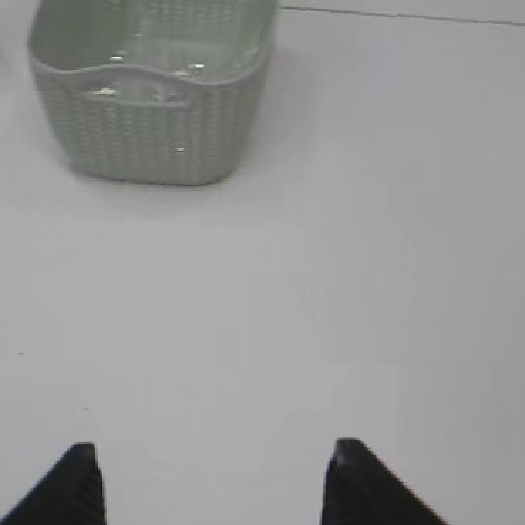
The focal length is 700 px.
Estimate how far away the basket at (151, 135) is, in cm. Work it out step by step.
True size: about 13.9 cm
Edges: (39, 93), (262, 93)
Size in pixels = 262 - 39 = 223 px
Depth = focal length * true size / size in pixels = 700 * 13.9 / 223 = 43.6 cm
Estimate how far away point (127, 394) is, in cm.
38.5
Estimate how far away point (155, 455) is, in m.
0.36
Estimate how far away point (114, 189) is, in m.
0.48
